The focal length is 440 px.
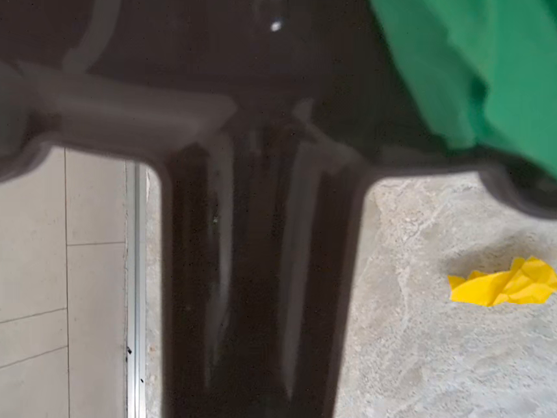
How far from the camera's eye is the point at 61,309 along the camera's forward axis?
0.41 metres

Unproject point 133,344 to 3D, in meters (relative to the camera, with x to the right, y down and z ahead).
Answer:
(-0.172, 0.149, 0.482)

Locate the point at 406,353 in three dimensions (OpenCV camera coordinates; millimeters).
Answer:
(101, 110, 354)

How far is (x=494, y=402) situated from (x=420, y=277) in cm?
10.1

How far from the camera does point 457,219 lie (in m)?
0.35

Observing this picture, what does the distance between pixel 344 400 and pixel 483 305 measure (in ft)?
0.43

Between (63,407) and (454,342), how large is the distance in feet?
1.22

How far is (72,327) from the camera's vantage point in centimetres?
42.0

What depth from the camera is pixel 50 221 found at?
0.40 meters

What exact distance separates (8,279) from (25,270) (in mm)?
20

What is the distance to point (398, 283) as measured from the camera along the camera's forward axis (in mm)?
357

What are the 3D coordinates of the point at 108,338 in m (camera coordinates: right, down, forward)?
(-0.195, 0.138, 0.465)

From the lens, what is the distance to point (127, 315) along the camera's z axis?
1.611 feet

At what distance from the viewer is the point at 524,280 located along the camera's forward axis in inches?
12.00

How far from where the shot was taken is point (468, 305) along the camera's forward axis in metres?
0.34

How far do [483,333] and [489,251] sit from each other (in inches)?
2.26

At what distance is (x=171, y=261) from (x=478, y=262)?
0.32m

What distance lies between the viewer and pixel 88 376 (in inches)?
17.28
